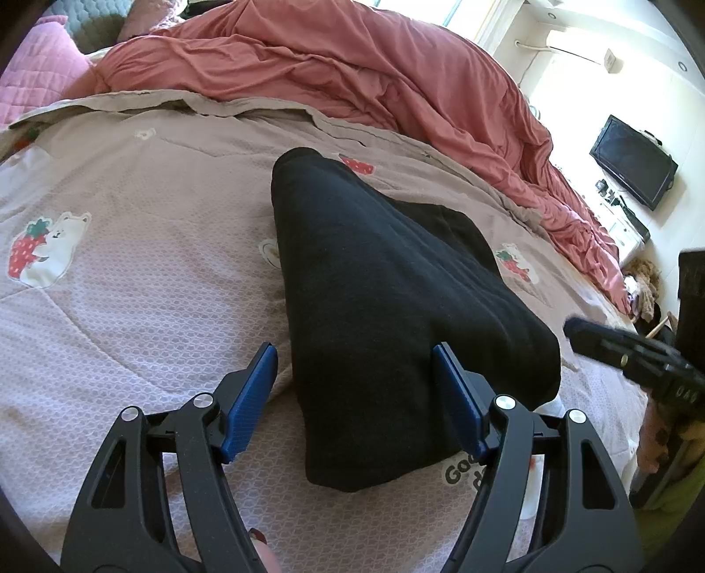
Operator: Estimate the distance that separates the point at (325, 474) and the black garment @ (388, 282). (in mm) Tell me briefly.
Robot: Measured in 3D, the distance from the point at (325, 474) to the black garment @ (388, 282) is 84 mm.
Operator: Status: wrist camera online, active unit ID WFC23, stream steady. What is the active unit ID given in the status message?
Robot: WFC23
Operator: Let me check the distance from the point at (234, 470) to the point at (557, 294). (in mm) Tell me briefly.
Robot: Measured point to point, the point at (234, 470) and the point at (557, 294) are 503 mm apart.
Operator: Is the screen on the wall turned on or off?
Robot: The screen looks dark, so it appears to be off.
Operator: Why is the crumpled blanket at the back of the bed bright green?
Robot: It isn't green; it's a reddish pink.
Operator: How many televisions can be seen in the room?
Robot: There is one television.
